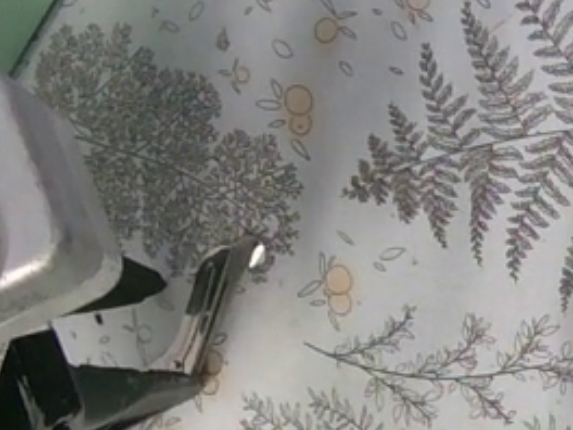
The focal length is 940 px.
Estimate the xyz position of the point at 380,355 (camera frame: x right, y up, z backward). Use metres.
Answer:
(0.030, -0.045, -0.302)

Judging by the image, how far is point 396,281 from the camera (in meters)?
0.299

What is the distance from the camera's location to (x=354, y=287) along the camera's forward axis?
1.011 feet

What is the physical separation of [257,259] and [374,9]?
0.091 m

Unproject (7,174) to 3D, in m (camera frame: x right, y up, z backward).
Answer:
(-0.047, 0.006, -0.184)

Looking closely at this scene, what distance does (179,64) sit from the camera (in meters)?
0.352

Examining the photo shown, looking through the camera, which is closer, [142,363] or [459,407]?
[459,407]

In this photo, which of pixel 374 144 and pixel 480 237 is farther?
pixel 374 144

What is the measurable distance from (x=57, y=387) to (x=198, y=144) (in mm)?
129

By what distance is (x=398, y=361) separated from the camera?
298mm

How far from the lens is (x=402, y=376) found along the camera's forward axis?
0.974 ft

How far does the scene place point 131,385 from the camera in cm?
31.3

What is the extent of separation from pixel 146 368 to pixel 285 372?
61 mm

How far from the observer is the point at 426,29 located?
295 millimetres

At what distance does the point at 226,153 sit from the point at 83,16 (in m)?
0.082

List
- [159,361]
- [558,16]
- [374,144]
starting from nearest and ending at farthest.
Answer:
[558,16]
[374,144]
[159,361]

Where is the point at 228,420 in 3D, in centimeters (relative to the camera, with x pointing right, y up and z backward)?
(-2.0, -7.2, -33.8)

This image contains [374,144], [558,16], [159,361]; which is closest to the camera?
[558,16]

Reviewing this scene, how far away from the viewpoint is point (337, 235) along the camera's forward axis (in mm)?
313

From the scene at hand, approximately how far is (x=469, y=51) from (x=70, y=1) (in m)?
0.165

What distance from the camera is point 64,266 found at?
0.188 m

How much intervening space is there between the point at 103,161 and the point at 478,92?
0.152m
